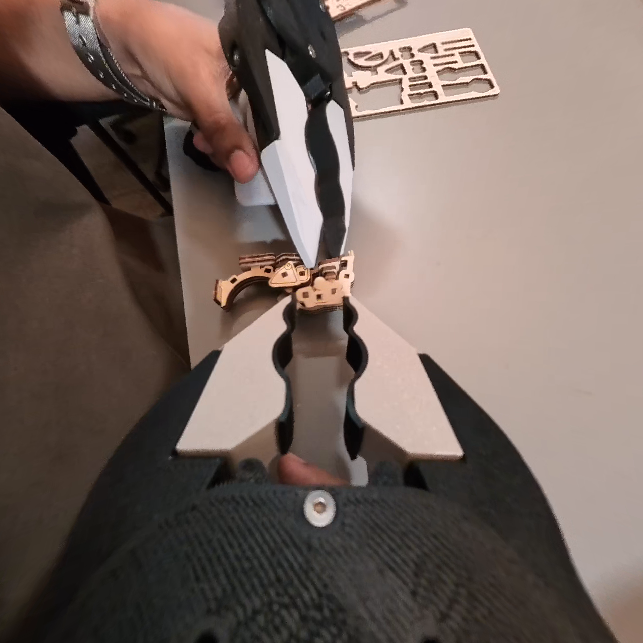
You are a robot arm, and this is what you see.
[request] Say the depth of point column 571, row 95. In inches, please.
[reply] 8.7 in
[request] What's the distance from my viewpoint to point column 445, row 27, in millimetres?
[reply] 259 mm
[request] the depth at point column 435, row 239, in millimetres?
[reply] 190 mm
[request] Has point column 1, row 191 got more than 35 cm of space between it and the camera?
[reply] no
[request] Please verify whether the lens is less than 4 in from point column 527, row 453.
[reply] no
